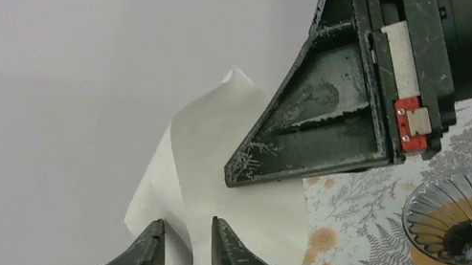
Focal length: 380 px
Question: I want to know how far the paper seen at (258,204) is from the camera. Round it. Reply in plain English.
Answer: Close to 0.20 m.

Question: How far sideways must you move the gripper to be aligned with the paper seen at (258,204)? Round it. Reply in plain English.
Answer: Best guess: 0.04 m right.

